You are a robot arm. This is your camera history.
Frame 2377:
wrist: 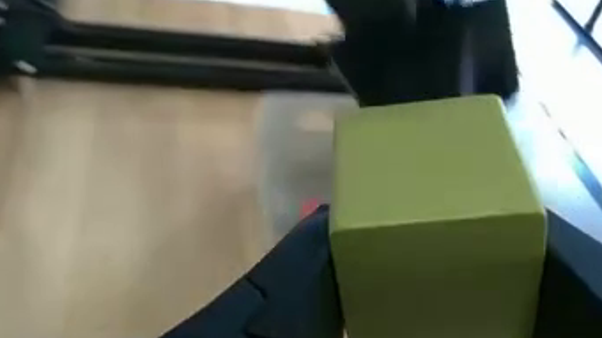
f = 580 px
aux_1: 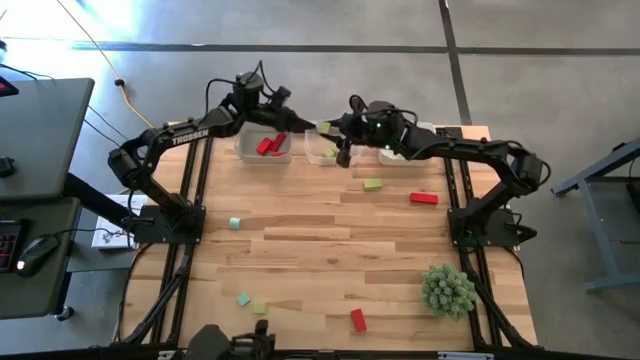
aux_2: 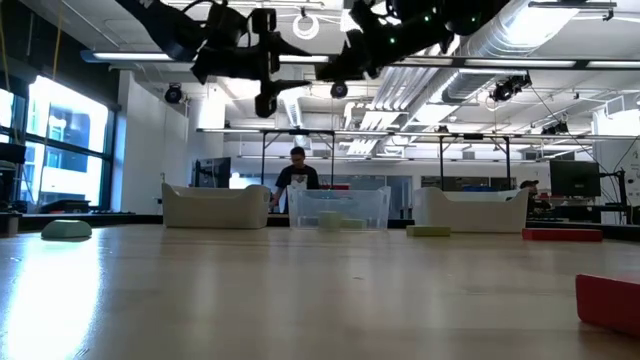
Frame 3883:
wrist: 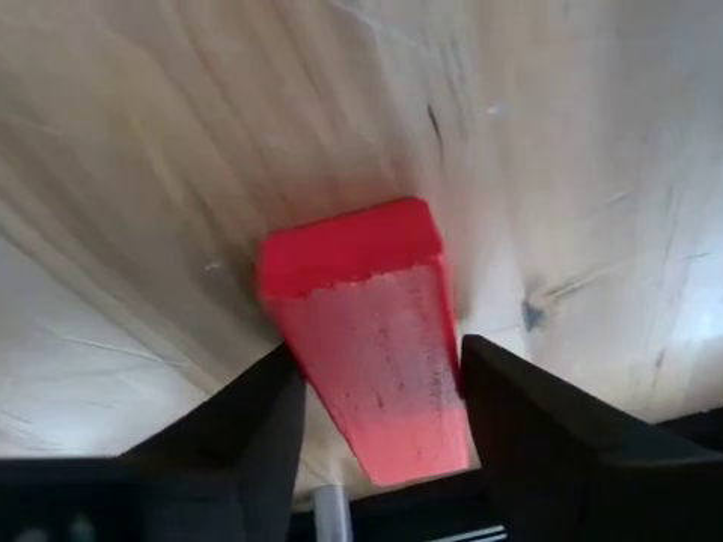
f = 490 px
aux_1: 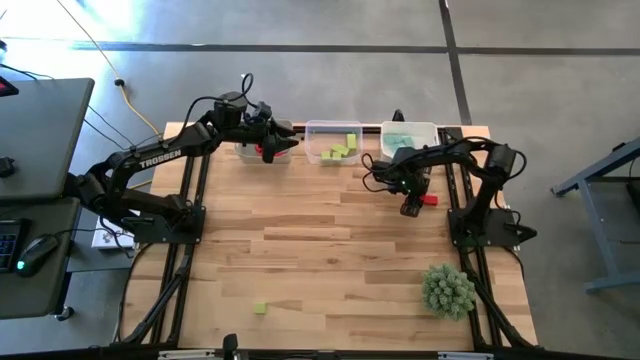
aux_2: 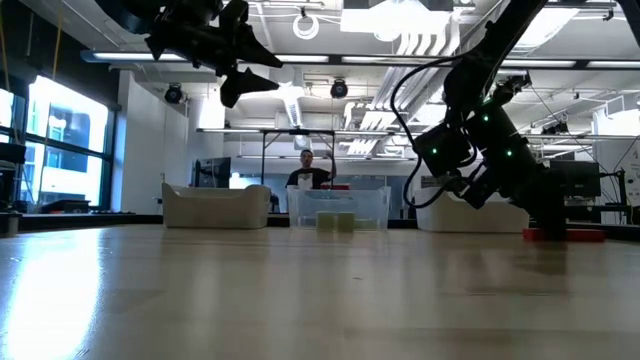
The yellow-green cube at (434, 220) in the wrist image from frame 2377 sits 8.0 cm from the camera.
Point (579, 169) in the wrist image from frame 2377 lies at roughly 209.5 cm from the camera.
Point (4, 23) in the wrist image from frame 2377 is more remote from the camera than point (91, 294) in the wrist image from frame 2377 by 13.2 cm.
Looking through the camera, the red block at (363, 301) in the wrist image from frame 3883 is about 7.9 cm away.
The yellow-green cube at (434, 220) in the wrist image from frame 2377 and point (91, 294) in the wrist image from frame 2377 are 36.0 cm apart.
